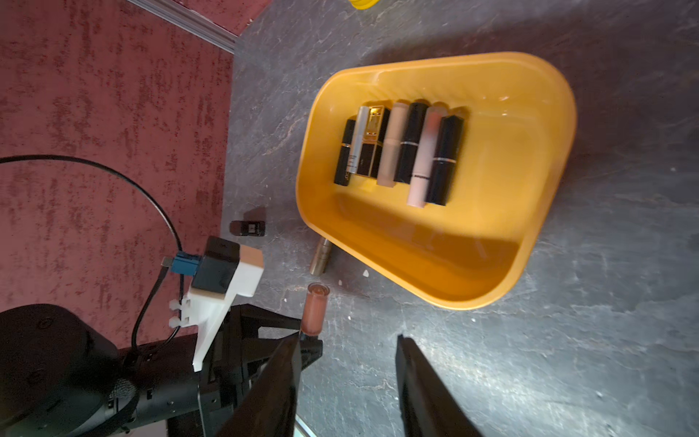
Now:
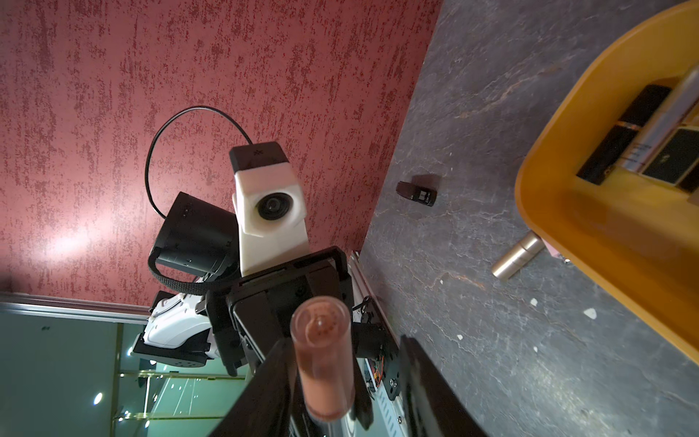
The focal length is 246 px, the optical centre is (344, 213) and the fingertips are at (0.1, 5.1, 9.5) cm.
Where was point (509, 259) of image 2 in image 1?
[317, 257]
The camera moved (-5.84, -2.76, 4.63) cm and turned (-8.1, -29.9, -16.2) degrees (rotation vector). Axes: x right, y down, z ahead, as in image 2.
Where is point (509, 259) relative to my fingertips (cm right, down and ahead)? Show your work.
Match in image 1: (317, 257)
Lens distortion: small
Corrected for the turn = (317, 257) rotated by (8.1, 29.9, 16.2) degrees = (442, 233)
Disparity in x = 442 - 509 = -67 px
Pixels from centre = 442 - 344 = 98 px
Depth = (focal length * move right - pixels from centre * move ahead) / disparity = (246 * (-5.84) - 98 * 4.63) / (-67) = (-1436.64 - 453.74) / (-67) = -1890.38 / (-67) = 28.2 cm
Right of the camera: about 19.1 cm
Down from the camera: about 4.9 cm
Offset = (right, down, depth) - fingertips = (19.1, 4.9, 28.2) - (0.1, 5.1, 9.5) = (19.0, -0.2, 18.7) cm
If I closed now, would that point be between the fingertips? no
